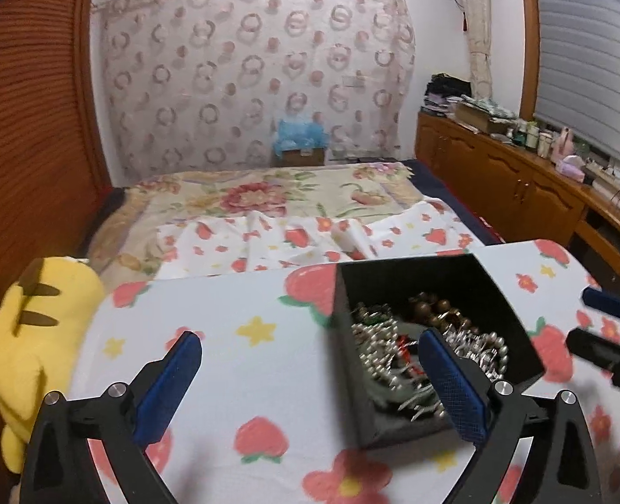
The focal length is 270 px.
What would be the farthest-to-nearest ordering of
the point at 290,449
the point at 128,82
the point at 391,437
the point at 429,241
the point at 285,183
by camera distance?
the point at 128,82, the point at 285,183, the point at 429,241, the point at 290,449, the point at 391,437

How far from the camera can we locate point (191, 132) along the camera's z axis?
167.6 cm

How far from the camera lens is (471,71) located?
147.1 cm

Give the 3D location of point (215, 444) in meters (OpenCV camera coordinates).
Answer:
(-0.064, 0.130, 0.141)

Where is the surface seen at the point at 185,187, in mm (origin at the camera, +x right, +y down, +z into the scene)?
(-552, -288, 1088)

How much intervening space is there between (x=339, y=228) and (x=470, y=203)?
1.298 meters

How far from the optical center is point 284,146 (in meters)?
1.784

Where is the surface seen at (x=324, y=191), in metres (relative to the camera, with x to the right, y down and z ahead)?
(0.060, -0.249, 1.095)

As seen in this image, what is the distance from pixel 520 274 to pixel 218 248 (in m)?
0.729

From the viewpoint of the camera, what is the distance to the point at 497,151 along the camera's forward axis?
1215mm

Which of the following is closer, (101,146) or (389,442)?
(389,442)

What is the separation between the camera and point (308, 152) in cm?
173.5

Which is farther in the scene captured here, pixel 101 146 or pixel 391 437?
pixel 101 146

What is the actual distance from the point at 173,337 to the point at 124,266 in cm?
56.9

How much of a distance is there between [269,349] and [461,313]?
177mm

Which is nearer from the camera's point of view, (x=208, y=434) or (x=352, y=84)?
(x=208, y=434)

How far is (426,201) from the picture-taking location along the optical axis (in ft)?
3.063

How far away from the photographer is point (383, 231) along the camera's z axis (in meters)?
0.793

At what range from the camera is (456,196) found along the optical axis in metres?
1.096

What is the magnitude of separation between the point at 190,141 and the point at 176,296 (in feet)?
6.045

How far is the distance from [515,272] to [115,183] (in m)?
2.414

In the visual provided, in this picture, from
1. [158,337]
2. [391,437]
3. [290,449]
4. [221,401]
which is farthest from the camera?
[158,337]

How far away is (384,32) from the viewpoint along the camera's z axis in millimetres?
1440
